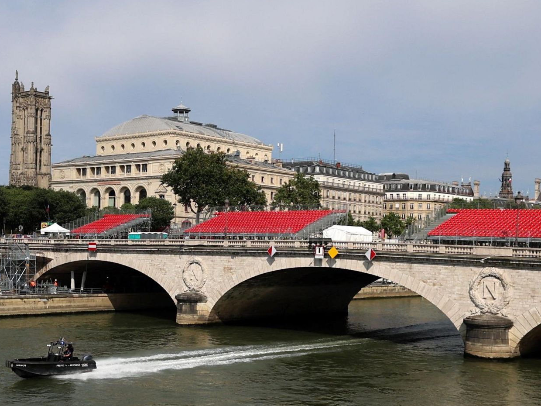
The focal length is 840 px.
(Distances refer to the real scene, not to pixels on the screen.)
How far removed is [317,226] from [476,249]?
27164 millimetres

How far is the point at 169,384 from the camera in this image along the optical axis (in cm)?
4491

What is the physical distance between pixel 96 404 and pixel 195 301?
28020 millimetres

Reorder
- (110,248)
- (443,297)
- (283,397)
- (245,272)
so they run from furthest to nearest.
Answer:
(110,248), (245,272), (443,297), (283,397)

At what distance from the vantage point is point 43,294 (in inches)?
2972

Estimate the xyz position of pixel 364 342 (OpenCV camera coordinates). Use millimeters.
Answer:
(6950, 10237, 61872)

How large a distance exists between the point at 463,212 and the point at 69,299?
36336 mm

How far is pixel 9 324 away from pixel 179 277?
47.2 ft

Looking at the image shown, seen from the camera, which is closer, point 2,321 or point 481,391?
point 481,391

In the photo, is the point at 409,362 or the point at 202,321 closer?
the point at 409,362

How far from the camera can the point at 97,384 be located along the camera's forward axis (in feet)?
146

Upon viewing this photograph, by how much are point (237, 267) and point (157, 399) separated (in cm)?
2487

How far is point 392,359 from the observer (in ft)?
178

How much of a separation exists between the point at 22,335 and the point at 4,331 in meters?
2.55

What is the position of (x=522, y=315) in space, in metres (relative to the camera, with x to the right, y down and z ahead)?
(14.58, 6.54, 48.92)

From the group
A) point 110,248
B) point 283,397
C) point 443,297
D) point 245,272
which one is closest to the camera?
point 283,397

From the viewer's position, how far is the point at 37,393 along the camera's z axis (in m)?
42.2

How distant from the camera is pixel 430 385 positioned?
45.5 m

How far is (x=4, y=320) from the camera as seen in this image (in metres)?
70.9

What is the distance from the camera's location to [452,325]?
240 ft

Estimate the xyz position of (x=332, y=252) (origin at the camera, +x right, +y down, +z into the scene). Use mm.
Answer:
(4342, 3435, 58698)

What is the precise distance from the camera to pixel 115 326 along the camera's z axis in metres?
68.7
